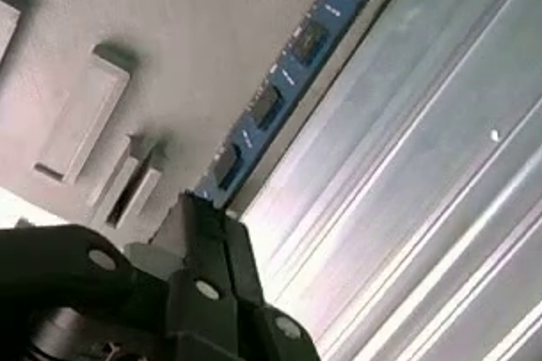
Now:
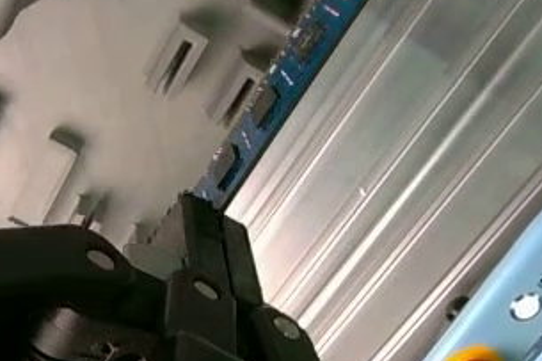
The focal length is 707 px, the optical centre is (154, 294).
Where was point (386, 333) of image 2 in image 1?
[512, 320]
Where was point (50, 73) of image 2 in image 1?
out of view
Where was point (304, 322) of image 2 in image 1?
[409, 306]
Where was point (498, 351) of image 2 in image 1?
out of view
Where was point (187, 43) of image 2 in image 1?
out of view
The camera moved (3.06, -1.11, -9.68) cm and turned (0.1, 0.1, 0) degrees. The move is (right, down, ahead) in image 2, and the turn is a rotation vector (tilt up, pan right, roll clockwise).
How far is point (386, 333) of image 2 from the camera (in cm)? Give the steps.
In image 1: (512, 320)
Lens distortion: small
With the camera's turn undone = (512, 320) rotated by (-0.1, -0.1, 0) degrees = (510, 321)
Parallax in x = 510 - 386 = 124 px
Pixels from centre = 510 - 154 = 356 px
Depth = (focal length * move right - pixels from centre * move ahead) / parallax = (707 * 3.06 - 356 * (-9.68)) / 124 = (2163.42 - (-3446.08)) / 124 = 5609.5 / 124 = 45.2 cm
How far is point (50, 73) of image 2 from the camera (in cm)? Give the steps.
In image 1: out of view, so can't triangulate
Depth ≈ 36.3 cm
